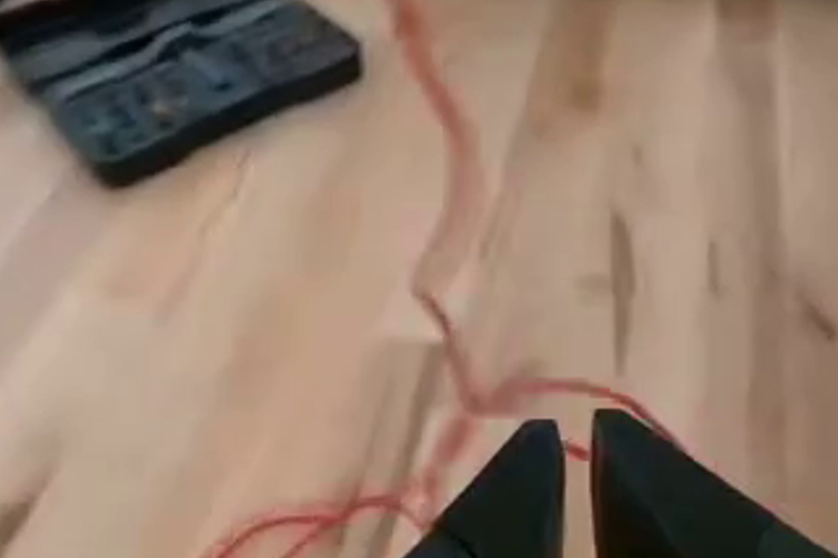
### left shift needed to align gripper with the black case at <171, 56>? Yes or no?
Yes

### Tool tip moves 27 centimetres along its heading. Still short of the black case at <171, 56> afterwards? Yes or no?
Yes

